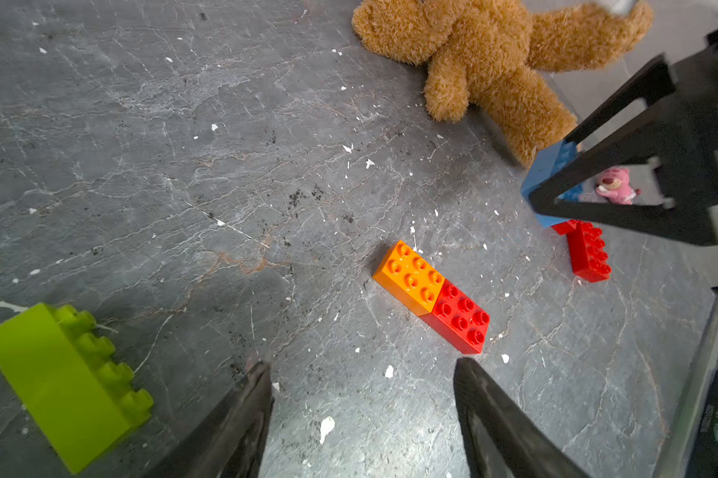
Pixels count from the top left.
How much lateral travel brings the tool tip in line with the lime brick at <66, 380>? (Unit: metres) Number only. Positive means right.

-0.125

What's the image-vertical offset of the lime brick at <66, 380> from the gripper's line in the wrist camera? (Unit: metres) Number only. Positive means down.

0.016

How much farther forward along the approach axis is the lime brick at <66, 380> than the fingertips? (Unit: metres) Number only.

0.010

